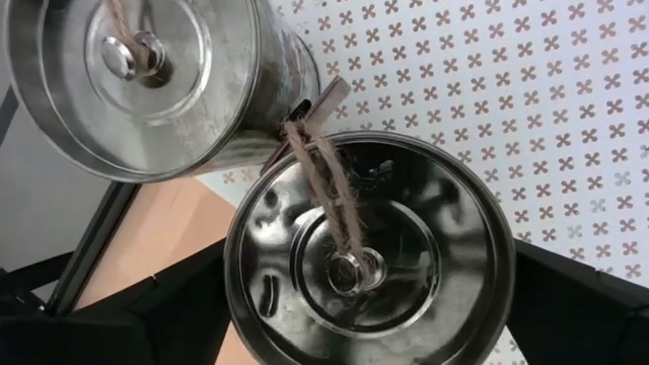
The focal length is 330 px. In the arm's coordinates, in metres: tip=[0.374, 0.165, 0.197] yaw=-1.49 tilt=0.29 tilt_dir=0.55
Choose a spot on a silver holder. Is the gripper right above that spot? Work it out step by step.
Silver holder: at (367, 252)
Spot straight below the gripper: (357, 242)
Gap right in the image ≈ 0.003 m
Gap up in the image ≈ 0.006 m (as if seen from straight overhead; perspective puts the point's pixel below the landing spot)
Image right, in the arm's axes = (cos(yaw), sin(yaw)) = (cos(-1.49), sin(-1.49)) = (0.081, -0.997)
Image up, in the arm's axes = (-sin(yaw), cos(yaw)) = (0.997, 0.081)
Move = gap right · image right + gap up · image up = 0.003 · (0.081, -0.997) + 0.006 · (0.997, 0.081) = (0.006, -0.003) m
Goal = tip + move = (0.374, 0.165) + (0.006, -0.003) = (0.380, 0.162) m
Length of the move = √(0.006² + (-0.003)²) = 0.007 m
Lined up (within 0.02 m)? 0.007 < 0.02, so yes
